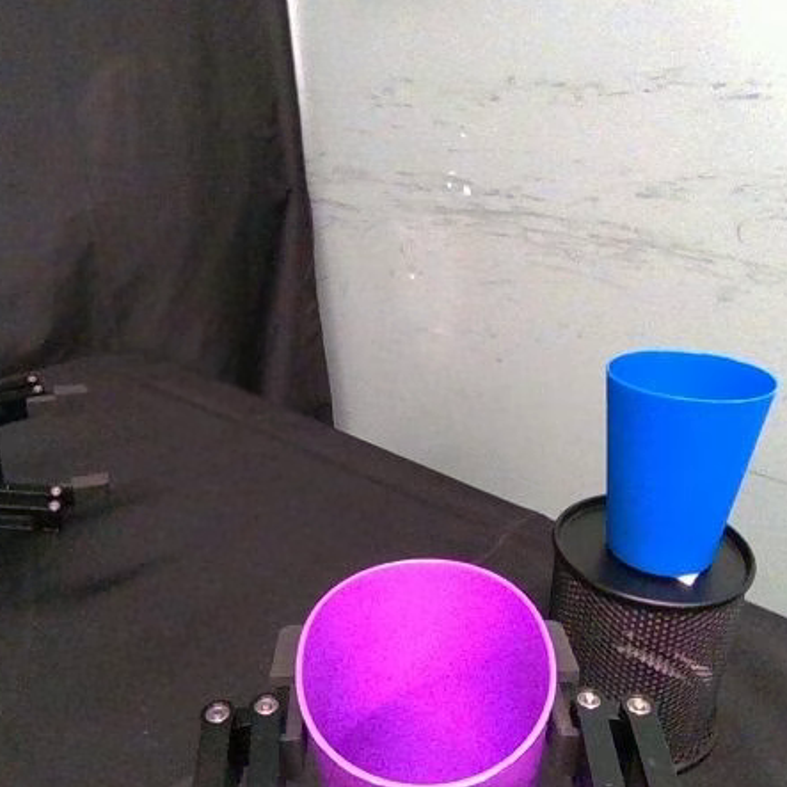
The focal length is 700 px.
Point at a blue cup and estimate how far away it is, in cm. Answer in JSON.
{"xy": [684, 411], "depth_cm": 25.0}
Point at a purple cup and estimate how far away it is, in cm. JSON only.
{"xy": [425, 656], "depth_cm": 16.8}
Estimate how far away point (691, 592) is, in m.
0.279
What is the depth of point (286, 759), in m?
0.133
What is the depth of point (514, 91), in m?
0.711
